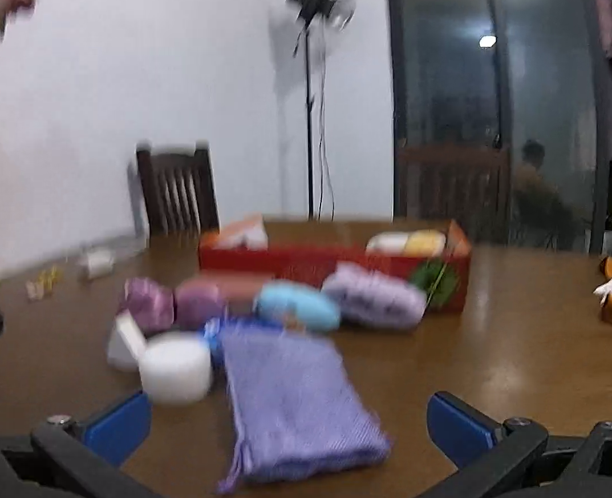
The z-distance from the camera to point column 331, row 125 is 2132 millimeters.
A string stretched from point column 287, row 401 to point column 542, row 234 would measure 2282 millimeters.
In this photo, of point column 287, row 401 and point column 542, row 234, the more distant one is point column 542, row 234.
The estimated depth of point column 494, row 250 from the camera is 763 millimeters.
